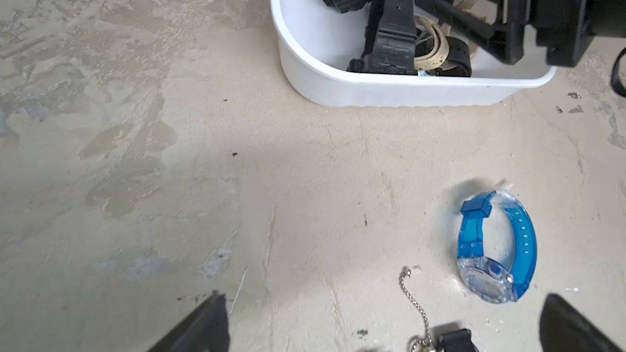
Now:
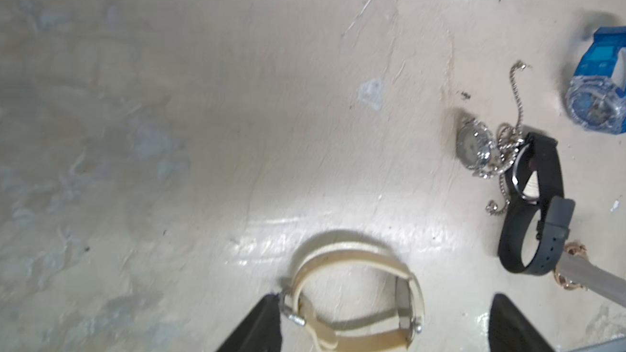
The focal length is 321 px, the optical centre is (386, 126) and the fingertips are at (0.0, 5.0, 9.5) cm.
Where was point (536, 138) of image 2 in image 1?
[447, 341]
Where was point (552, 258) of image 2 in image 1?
out of view
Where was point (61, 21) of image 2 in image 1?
out of view
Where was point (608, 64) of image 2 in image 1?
[476, 243]
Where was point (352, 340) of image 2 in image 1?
out of view
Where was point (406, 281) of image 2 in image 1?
out of view
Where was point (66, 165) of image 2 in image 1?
out of view
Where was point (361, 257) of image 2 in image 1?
out of view
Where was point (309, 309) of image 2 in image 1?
out of view
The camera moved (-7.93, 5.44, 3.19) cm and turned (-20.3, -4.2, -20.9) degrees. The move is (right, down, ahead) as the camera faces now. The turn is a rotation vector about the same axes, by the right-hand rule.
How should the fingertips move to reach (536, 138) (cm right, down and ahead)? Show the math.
Match in image 1: (447, 341)
Lens distortion: small
Without the rotation = (447, 341) rotated by (20.3, 4.2, 20.9) degrees = (409, 216)
Parallax in x = 409 - 536 = -127 px
Pixels from centre = 409 - 386 = 23 px
Depth = (focal length * move right - pixels from centre * move ahead) / parallax = (321 * (-7.93) - 23 * 3.19) / (-127) = (-2545.53 - 73.37) / (-127) = -2618.9 / (-127) = 20.6 cm
Right of the camera = (x - centre x) * depth / focal length = (536 - 386) * 20.6 / 321 = 9.6 cm
Down from the camera = (y - centre y) * depth / focal length = (138 - 126) * 20.6 / 321 = 0.8 cm
Offset = (right, down, depth) - fingertips = (9.6, 0.8, 20.6) - (0.0, 5.0, 9.5) = (9.6, -4.2, 11.1) cm
Between the fingers? no
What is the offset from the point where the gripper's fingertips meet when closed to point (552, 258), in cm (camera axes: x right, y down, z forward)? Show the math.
Match in image 1: out of view, so can't triangulate
Depth by eye ≈ 19.9 cm
Right of the camera ≈ 10.3 cm
Down from the camera ≈ 7.7 cm
Offset = (right, down, depth) - fingertips = (10.3, 7.7, 19.9) - (0.0, 5.0, 9.5) = (10.3, 2.7, 10.4) cm
Between the fingers? no
